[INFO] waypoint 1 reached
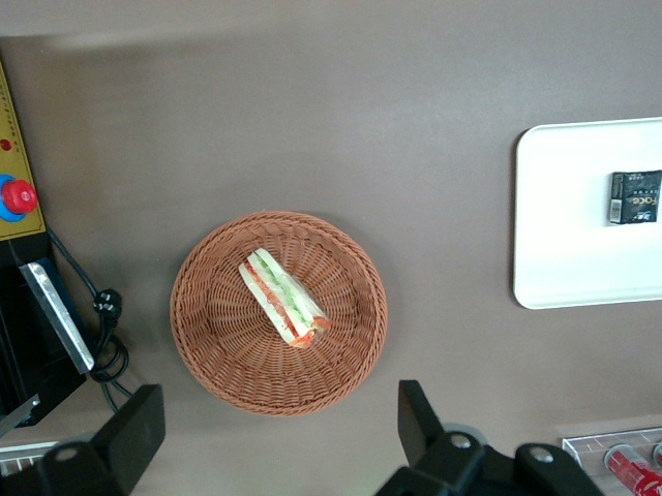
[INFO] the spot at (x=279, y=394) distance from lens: 58.6 cm
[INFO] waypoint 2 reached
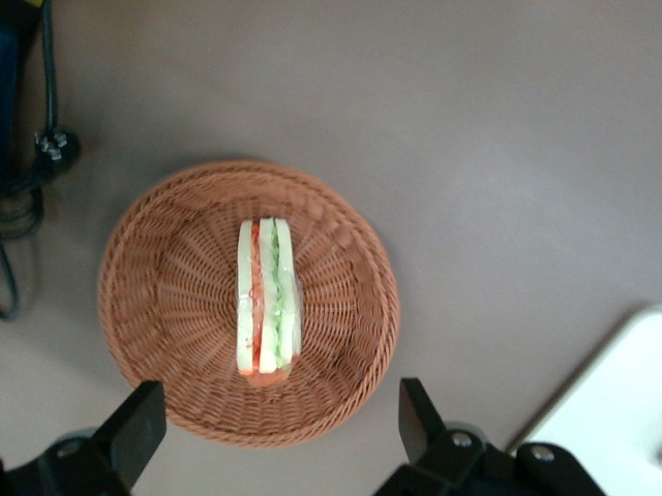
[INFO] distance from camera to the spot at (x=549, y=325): 43.0 cm
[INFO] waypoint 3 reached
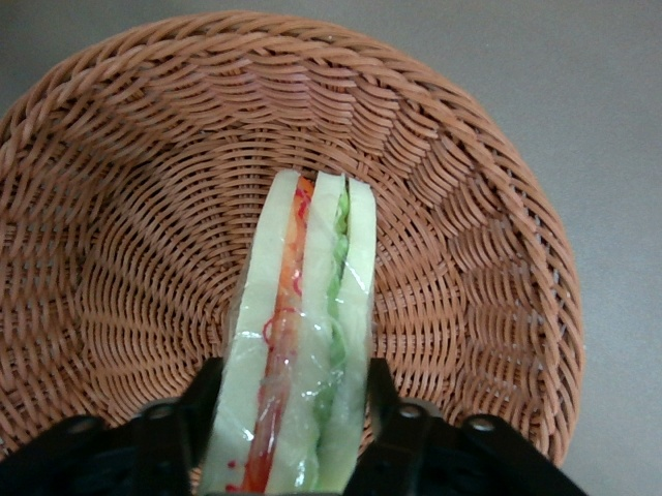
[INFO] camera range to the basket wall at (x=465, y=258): 19.5 cm
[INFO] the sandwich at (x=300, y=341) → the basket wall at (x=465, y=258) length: 9.6 cm
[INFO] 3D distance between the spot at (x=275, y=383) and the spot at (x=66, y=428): 5.9 cm
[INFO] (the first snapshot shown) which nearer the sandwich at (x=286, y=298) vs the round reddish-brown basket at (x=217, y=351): the sandwich
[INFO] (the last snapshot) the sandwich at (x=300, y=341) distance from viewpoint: 14.3 cm
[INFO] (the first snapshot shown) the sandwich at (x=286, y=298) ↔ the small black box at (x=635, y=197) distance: 49.6 cm
